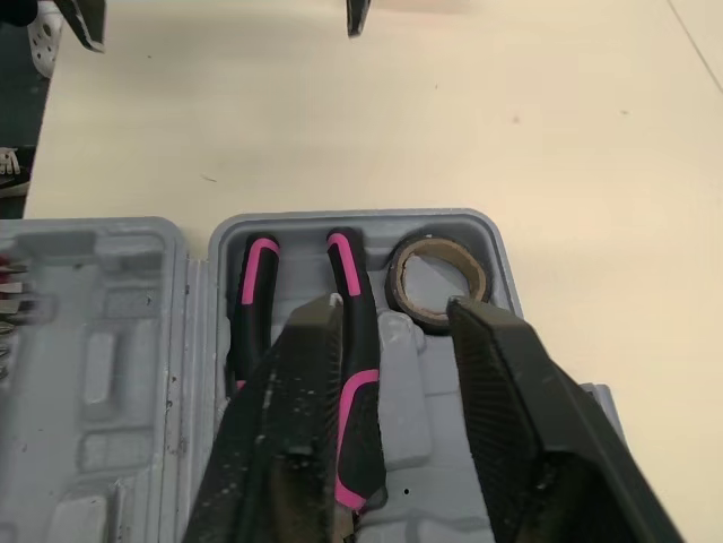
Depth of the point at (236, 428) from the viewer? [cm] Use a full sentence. The point at (236, 428) lies at roughly 6.0 centimeters from the camera.
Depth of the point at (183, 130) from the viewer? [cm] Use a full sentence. The point at (183, 130) is at a depth of 21.5 centimeters.
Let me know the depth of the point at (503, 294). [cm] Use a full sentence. The point at (503, 294) has a depth from the camera of 18.1 centimeters.
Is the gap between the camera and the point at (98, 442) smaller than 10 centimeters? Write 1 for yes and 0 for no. 0
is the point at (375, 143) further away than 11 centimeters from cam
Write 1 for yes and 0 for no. 1
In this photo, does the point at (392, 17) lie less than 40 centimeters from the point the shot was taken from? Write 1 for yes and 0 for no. 1
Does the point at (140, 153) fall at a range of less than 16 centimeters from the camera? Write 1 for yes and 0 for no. 0
